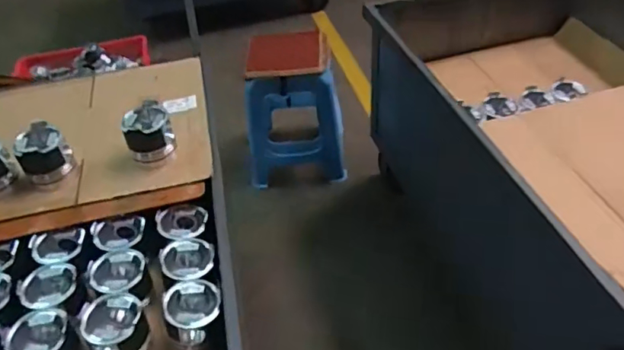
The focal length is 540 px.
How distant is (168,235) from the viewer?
106.3 centimetres

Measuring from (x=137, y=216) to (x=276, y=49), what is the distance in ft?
3.039

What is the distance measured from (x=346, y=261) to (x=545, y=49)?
94.2cm

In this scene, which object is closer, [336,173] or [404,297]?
[404,297]

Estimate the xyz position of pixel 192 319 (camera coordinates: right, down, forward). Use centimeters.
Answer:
(-20.4, 24.6, 91.9)

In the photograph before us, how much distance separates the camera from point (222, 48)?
2671mm

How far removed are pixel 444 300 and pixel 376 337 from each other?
22.7 centimetres

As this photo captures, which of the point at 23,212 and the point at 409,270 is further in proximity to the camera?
the point at 409,270

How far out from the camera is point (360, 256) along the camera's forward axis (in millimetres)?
1591

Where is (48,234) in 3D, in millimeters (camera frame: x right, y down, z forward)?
(-515, 117, 1055)

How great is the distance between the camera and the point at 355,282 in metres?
1.571

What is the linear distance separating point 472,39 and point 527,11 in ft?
0.618

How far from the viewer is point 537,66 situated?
1.689 metres

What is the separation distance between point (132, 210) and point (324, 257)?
2.186ft

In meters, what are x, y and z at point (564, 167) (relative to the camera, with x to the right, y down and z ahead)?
(0.577, -0.018, 1.231)

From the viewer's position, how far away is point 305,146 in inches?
76.72

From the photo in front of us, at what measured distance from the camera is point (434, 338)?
5.028ft

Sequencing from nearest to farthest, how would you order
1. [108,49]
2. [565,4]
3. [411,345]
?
[411,345] < [565,4] < [108,49]

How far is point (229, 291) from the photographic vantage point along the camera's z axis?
2.999 ft

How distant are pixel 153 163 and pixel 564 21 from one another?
4.456ft

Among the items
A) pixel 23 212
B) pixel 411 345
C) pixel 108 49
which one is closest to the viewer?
pixel 23 212

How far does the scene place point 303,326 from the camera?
4.902 feet

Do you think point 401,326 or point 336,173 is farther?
point 336,173
